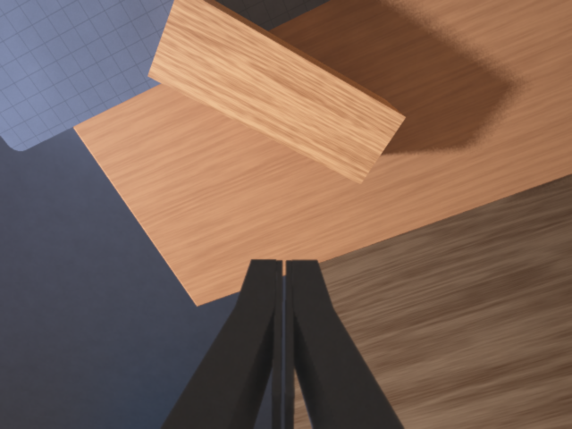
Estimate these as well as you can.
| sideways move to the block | 0.8 centimetres to the left |
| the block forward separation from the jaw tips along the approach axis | 16.7 centimetres |
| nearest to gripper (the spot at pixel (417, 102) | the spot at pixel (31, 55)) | The spot at pixel (417, 102) |
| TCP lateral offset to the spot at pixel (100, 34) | 12.8 centimetres to the left |
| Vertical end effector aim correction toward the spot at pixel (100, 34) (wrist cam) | Up |
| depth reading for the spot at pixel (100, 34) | 27.0 centimetres |
